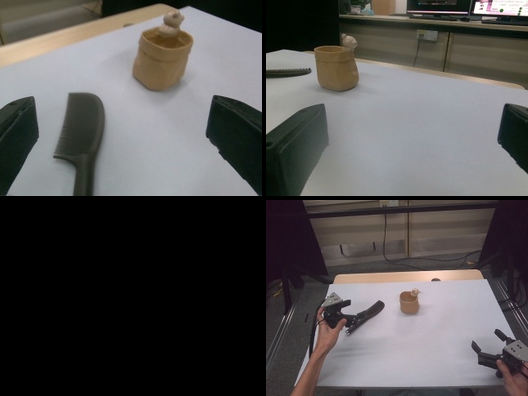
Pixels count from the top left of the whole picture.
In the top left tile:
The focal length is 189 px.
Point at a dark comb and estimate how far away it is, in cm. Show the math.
Position in the image: (81, 131)
Endpoints: (58, 140), (99, 147)
Apparent size = √((99 - 58)² + (147 - 140)²) = 42 px
Real size ≈ 4.7 cm
Distance = focal length × real size / apparent size = 189 × 4.7 / 42 = 21.2 cm
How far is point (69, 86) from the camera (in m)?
0.288
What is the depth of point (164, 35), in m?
0.283
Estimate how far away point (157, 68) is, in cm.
26.4
